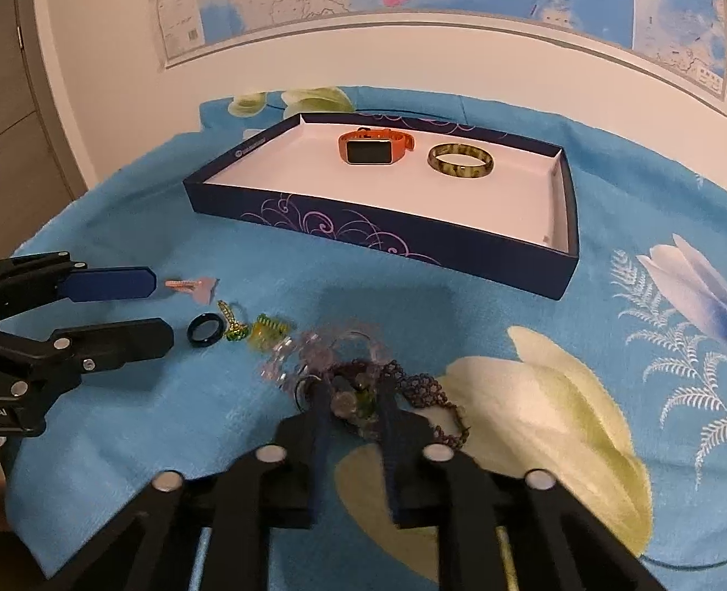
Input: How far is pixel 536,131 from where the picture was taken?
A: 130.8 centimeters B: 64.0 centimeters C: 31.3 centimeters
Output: C
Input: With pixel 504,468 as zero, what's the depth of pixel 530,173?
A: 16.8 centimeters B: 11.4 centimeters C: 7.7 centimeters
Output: A
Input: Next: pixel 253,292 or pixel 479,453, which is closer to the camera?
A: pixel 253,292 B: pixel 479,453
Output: B
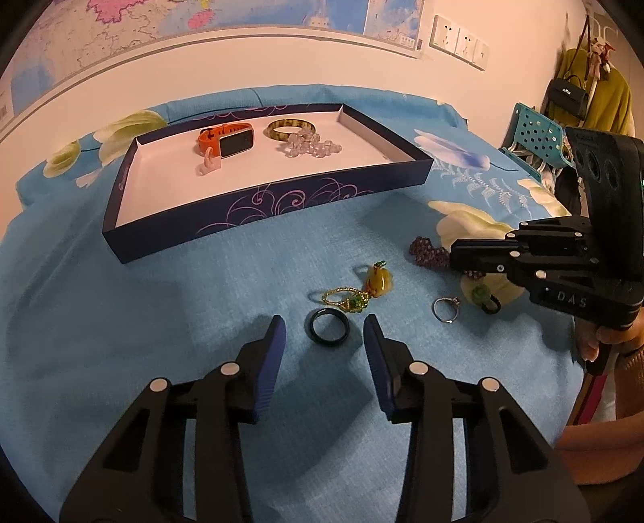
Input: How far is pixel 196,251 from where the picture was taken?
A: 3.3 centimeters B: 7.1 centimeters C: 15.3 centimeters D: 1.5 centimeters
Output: C
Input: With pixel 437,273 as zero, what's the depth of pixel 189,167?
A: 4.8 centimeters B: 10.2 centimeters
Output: A
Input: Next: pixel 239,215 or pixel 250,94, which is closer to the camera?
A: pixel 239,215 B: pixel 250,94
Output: A
